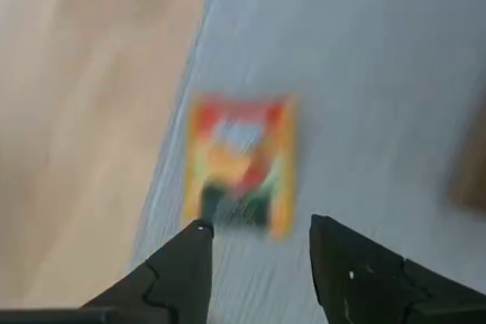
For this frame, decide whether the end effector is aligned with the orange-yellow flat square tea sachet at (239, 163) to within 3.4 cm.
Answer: yes
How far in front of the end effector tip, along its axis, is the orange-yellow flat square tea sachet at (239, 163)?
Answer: approximately 105 mm
